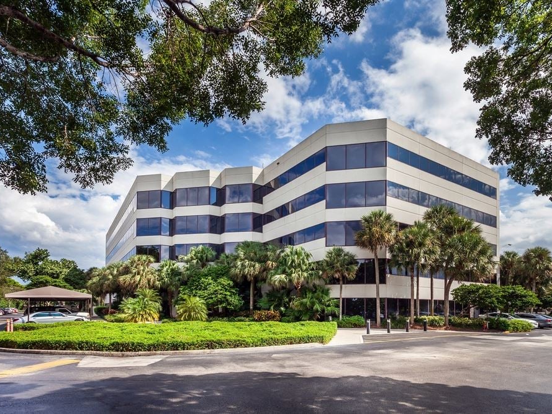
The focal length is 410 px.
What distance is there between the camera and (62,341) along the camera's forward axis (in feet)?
54.5

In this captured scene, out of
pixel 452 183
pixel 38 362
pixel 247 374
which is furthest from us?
pixel 452 183

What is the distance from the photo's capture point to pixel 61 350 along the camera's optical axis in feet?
53.8

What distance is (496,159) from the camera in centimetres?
1033

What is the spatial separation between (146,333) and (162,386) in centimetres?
993

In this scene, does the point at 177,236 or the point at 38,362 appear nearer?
the point at 38,362

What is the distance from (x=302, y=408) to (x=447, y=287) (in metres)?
27.5

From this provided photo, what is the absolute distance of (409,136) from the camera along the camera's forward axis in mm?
34782

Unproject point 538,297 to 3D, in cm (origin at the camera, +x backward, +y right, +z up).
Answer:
(-4522, 2963, -1022)

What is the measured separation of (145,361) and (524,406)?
1156 centimetres

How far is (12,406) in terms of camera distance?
27.1 ft

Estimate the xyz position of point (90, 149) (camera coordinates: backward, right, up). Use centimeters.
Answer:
(-1023, -462, 144)

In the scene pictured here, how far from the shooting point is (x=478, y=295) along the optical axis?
107ft

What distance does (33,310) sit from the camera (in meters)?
48.7

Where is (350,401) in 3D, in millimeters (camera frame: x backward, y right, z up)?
(-8646, 1592, -4147)

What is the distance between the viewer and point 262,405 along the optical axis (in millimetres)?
8266

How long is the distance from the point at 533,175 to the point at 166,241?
39.2 meters

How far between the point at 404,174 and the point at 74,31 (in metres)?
29.2

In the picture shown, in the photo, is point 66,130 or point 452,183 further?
point 452,183

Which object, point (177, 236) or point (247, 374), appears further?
point (177, 236)

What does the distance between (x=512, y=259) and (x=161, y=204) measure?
133 feet

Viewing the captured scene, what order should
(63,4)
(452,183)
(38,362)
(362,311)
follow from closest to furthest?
(63,4), (38,362), (362,311), (452,183)

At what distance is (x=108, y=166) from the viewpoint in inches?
416
